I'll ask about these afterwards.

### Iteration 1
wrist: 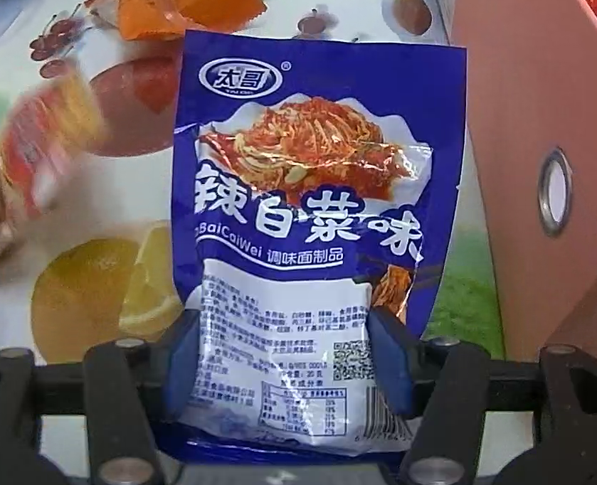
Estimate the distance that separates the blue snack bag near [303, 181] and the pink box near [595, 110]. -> 95 mm
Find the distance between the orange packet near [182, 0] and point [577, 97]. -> 251 mm
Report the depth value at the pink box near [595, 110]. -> 116 mm

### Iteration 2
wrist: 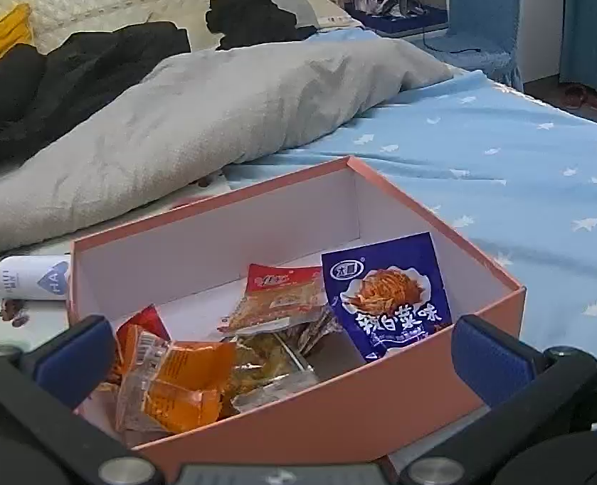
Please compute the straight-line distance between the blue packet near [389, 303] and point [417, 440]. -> 124 mm
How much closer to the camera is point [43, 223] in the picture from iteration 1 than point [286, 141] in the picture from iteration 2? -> 647 mm
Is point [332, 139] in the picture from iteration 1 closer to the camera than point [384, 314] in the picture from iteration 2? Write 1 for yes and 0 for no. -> 1
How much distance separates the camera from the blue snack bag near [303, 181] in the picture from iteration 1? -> 175 mm
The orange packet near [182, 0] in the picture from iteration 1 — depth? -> 296 mm
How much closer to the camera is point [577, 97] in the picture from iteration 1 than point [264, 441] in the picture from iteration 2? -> 202 mm
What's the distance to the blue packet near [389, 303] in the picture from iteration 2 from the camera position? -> 460 mm
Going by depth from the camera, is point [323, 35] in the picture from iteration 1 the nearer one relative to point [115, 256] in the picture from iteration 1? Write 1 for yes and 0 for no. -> 0
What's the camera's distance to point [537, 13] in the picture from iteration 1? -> 148 mm
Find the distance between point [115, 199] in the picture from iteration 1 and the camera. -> 232 mm
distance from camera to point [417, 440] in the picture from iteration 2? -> 401 mm
